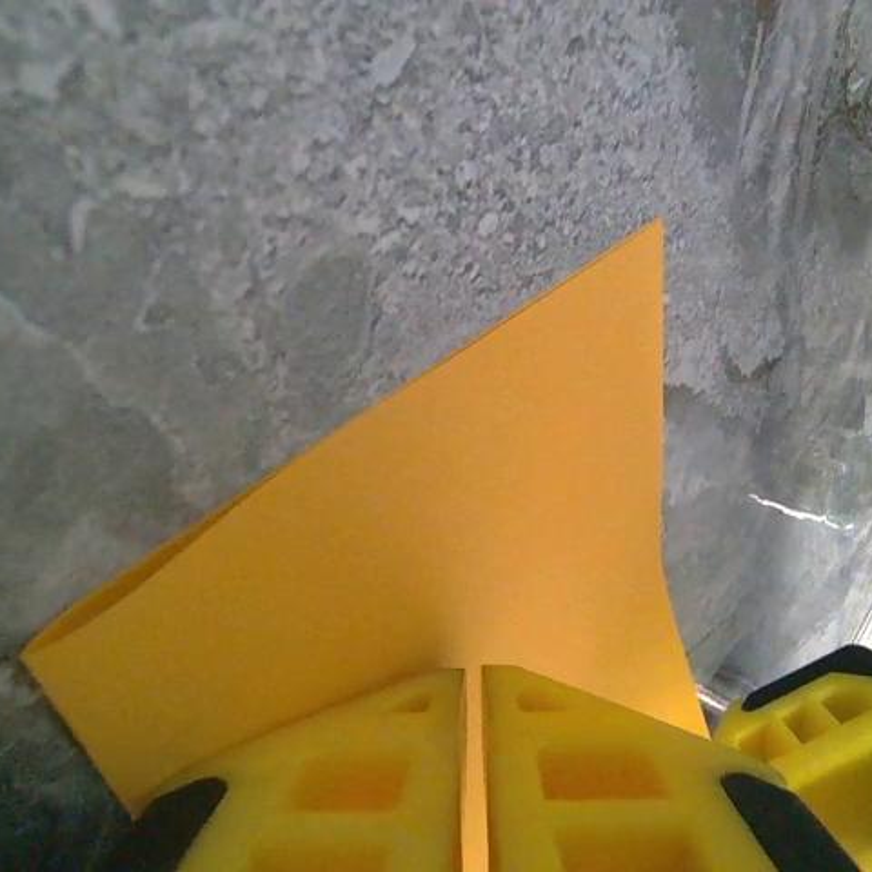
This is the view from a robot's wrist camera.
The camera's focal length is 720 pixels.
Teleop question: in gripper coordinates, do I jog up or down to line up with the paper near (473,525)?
up
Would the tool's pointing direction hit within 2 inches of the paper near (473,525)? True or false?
true
